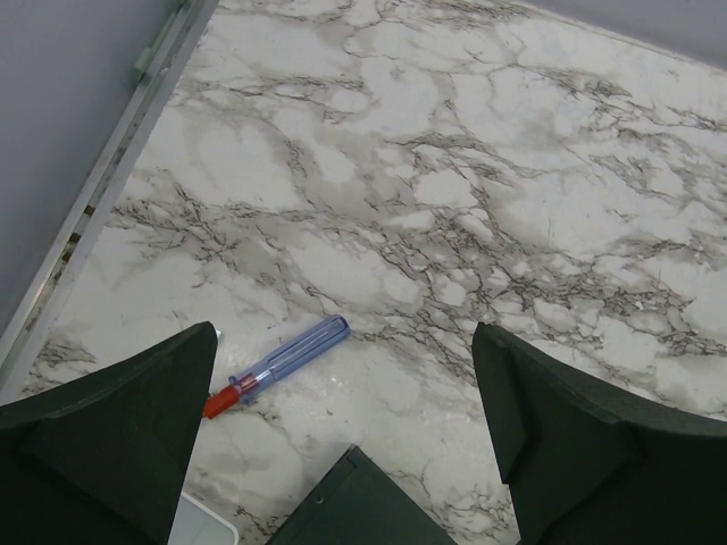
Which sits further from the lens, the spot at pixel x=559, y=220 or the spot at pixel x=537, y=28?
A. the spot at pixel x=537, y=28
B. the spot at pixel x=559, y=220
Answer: A.
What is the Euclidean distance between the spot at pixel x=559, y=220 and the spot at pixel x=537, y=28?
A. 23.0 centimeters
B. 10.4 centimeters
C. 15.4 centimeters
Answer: A.
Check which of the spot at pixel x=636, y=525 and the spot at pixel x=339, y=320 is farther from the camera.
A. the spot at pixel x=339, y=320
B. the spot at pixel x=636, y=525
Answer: A.
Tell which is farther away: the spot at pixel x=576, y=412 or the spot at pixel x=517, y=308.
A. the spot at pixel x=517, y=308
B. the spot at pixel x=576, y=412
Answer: A.
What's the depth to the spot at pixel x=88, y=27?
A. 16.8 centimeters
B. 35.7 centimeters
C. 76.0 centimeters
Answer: B.
